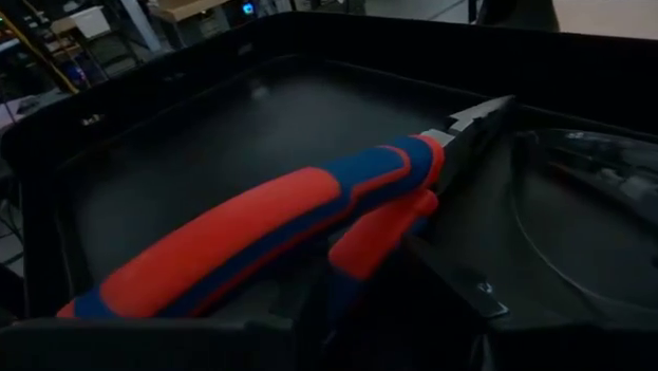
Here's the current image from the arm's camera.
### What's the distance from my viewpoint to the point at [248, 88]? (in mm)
302 millimeters

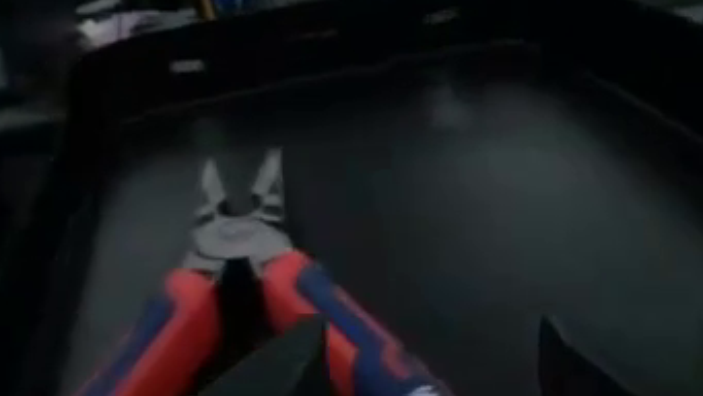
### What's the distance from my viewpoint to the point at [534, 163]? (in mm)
250 millimeters

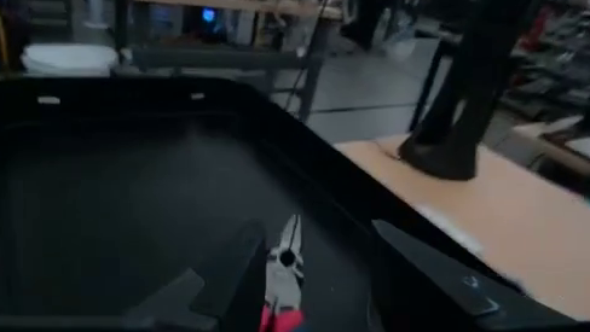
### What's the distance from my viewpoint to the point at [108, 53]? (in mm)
2260 millimeters

